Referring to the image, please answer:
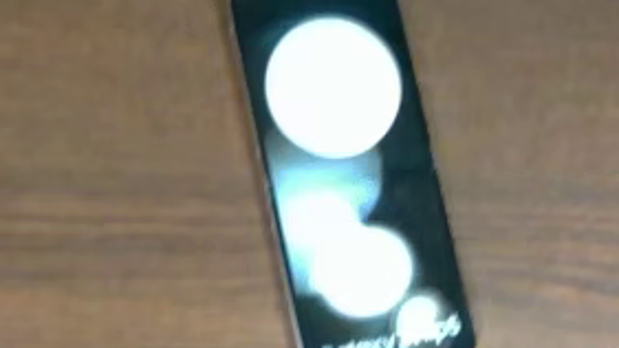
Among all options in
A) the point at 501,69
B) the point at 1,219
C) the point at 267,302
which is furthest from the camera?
the point at 501,69

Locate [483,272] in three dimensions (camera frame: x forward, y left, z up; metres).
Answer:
(0.302, -0.070, -0.040)

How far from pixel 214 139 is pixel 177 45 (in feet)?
0.134

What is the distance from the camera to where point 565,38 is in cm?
32.3

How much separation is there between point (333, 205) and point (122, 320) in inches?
3.65

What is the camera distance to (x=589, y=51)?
1.067 feet

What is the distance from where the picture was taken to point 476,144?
307 millimetres

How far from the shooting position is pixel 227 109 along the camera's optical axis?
28.3 cm

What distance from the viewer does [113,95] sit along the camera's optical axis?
0.273 m

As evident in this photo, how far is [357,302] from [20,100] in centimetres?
15.3

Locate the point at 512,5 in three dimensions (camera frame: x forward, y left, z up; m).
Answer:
(0.319, -0.088, 0.074)

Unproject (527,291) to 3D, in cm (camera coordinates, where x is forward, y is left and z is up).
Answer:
(30.6, -8.9, -4.8)

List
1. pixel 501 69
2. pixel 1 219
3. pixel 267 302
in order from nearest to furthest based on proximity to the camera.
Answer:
pixel 1 219
pixel 267 302
pixel 501 69

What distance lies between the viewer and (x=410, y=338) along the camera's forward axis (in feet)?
0.954

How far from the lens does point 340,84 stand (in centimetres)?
29.3

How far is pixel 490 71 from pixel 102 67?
16.3 cm

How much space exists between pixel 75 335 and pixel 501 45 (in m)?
0.212

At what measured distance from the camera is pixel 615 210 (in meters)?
0.320

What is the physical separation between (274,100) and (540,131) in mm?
117

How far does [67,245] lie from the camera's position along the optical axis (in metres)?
0.263

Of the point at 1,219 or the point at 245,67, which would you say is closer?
the point at 1,219

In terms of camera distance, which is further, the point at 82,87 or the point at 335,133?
the point at 335,133
